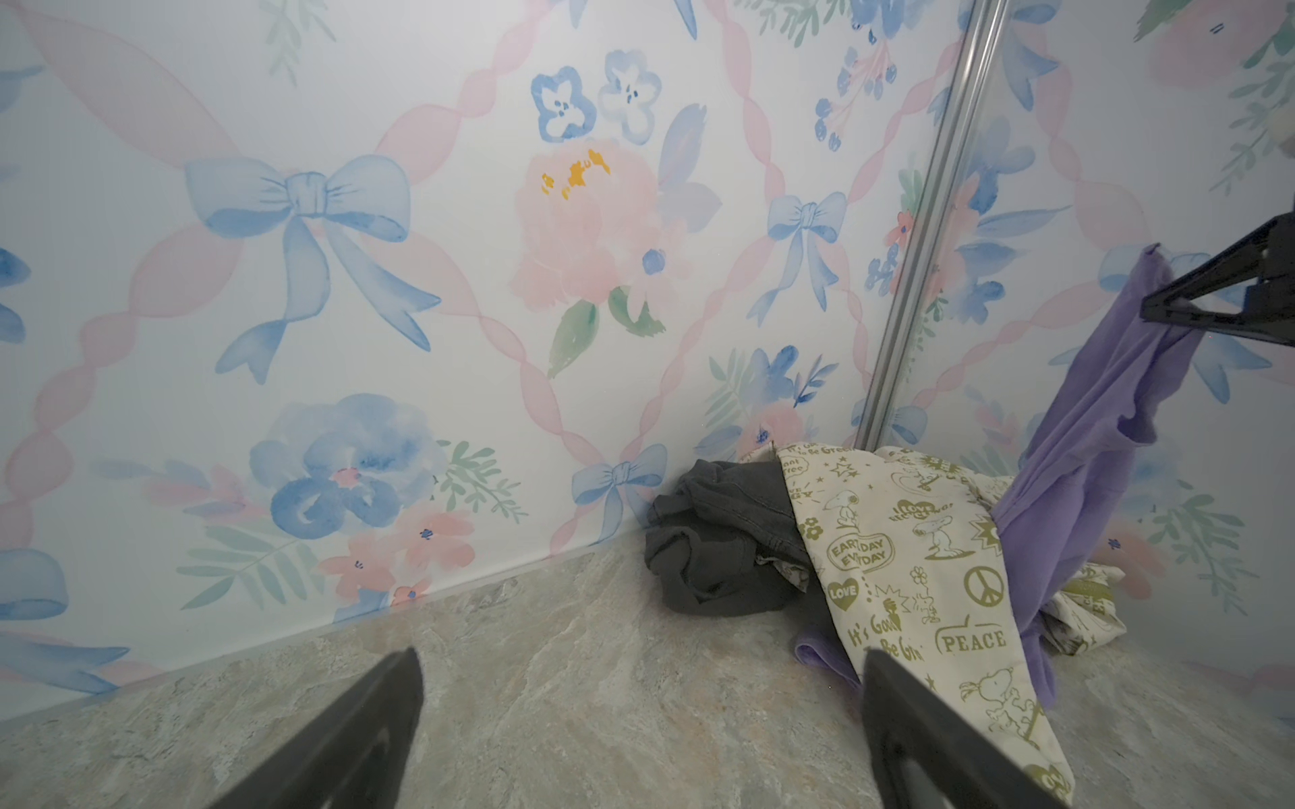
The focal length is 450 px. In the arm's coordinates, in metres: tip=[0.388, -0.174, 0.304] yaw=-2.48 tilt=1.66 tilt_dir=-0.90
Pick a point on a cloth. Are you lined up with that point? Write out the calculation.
Cloth: pixel (1094, 450)
Where the gripper would land if lowered straight down: below the picture
Error right in the picture ~ 0.348 m
Error up in the picture ~ 0.232 m
Picture right, in the arm's axes = (cos(yaw), sin(yaw)) = (cos(-2.48), sin(-2.48)) = (-0.789, -0.614)
Picture up, in the arm's axes = (-sin(yaw), cos(yaw)) = (0.614, -0.789)
Move = error right * picture right + error up * picture up = 0.348 * (-0.789, -0.614) + 0.232 * (0.614, -0.789) = (-0.132, -0.397) m
New position = tip + move = (0.388, -0.174) + (-0.132, -0.397) = (0.256, -0.571) m
Length of the move = sqrt((-0.132)**2 + (-0.397)**2) = 0.418 m
Lined up (within 0.02 m)? 0.418 >= 0.02, so no
